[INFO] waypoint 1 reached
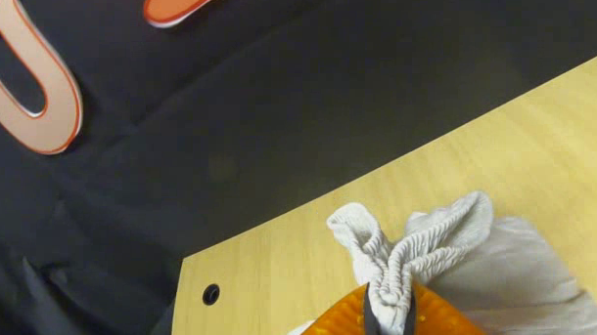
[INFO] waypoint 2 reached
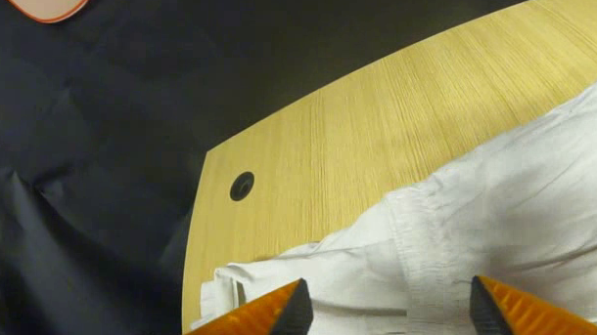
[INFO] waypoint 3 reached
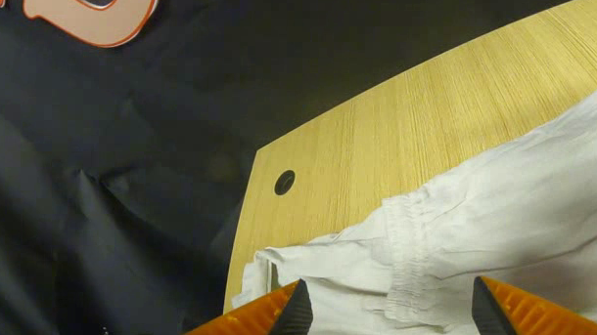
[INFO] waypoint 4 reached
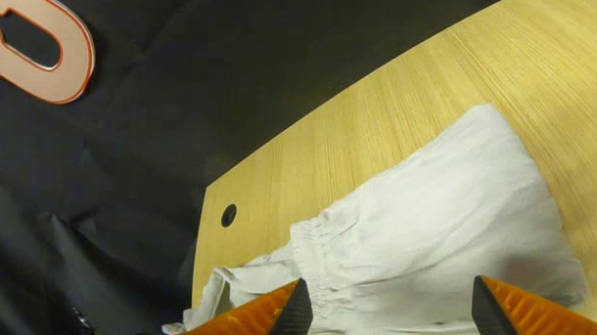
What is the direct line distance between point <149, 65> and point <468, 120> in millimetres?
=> 455
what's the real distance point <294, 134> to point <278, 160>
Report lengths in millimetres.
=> 63
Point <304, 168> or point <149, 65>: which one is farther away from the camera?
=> point <304, 168>
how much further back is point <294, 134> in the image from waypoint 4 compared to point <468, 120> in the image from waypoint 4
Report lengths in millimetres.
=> 330
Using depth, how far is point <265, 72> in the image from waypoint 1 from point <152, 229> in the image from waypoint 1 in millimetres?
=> 390
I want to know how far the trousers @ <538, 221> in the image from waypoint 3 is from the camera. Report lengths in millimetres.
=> 199
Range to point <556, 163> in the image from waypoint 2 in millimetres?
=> 183
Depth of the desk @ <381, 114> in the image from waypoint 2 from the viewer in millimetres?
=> 397
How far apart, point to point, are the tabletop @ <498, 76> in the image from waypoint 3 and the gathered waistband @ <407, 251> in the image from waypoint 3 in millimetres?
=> 294
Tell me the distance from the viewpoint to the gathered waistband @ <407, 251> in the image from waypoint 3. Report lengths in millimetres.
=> 285
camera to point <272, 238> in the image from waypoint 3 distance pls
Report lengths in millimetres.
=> 573
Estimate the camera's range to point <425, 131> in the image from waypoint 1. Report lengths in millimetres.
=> 427
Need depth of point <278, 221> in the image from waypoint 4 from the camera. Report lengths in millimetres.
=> 527
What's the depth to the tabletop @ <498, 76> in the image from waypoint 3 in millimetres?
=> 342
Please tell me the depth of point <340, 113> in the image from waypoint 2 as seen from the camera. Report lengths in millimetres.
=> 449
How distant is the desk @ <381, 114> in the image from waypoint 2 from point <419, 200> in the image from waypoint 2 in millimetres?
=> 185
